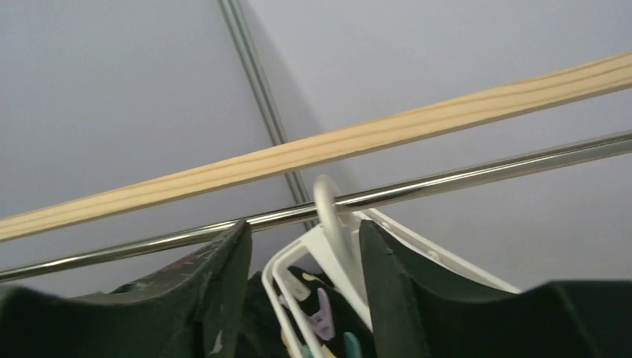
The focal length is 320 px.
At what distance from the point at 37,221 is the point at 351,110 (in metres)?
0.49

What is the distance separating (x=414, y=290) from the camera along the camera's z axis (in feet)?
0.24

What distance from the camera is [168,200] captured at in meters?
0.16

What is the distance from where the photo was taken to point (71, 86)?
0.54 metres

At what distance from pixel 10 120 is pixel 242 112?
39.9 cm

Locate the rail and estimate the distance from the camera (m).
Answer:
[417,123], 0.135 m

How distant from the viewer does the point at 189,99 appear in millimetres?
666

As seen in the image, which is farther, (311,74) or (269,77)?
(269,77)

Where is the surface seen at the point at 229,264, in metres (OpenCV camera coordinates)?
(-0.029, 0.027, 0.106)

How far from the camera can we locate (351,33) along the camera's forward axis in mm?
510

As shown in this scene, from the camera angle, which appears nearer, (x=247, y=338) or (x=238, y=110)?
(x=247, y=338)

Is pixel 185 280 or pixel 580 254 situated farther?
pixel 580 254

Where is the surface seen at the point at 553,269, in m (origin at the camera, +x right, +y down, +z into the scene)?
(0.329, 0.122, 0.441)

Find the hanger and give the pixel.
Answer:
(332,224)

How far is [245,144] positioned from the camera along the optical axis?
2.488ft

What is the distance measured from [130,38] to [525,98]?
66.4cm

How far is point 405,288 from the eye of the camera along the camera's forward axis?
0.08 m

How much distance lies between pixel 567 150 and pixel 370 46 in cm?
40.6

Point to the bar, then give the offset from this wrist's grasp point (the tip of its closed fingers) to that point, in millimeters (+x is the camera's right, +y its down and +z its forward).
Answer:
[462,177], offset (71, -22, -2)

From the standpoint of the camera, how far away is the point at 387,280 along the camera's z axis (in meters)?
0.10
